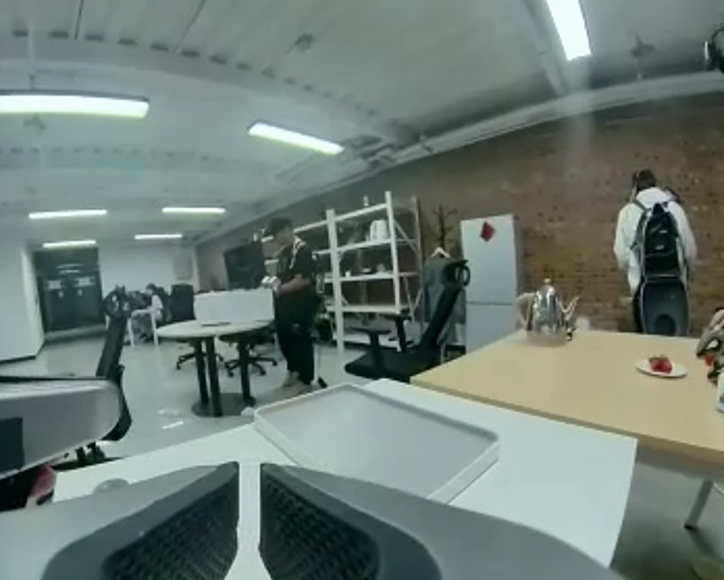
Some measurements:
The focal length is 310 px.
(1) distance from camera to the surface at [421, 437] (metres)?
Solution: 0.53 metres.
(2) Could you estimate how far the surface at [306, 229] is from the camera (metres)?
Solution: 4.71 metres.
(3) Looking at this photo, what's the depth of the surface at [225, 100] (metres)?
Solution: 2.37 metres.
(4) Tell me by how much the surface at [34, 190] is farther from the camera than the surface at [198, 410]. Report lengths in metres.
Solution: 0.59 metres.
